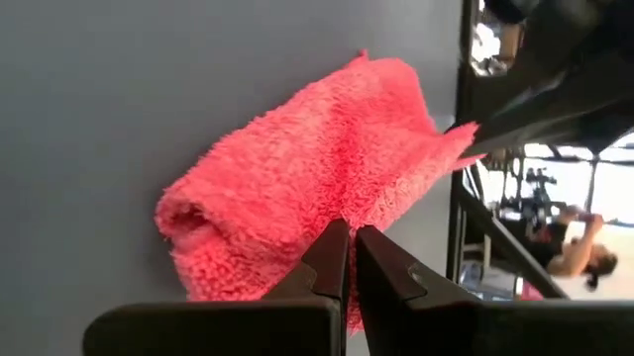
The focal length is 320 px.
The distance between the lens and point (16, 180) is 0.06 m.
A straight line from point (69, 133) to point (322, 271) would be 0.06 m long.
Of point (547, 21) and point (322, 271), the one with the larger depth is point (547, 21).
Checking point (90, 97) against point (268, 59), the farther from the camera turns out to be point (268, 59).
Relative to the camera, point (69, 133) sits at a depth of 0.07 m.
Looking through the camera, point (56, 106) is about 0.07 m away.
